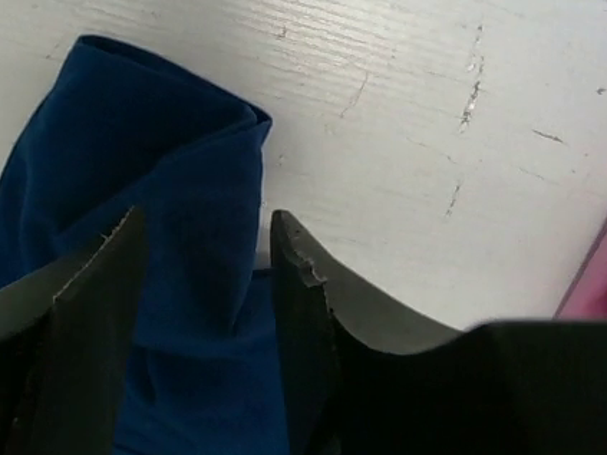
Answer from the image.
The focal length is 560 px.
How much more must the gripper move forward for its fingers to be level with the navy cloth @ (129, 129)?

It's 3.4 cm.

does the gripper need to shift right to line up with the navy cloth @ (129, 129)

No

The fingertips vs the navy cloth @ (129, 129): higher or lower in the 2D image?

The fingertips are lower in the 2D image.

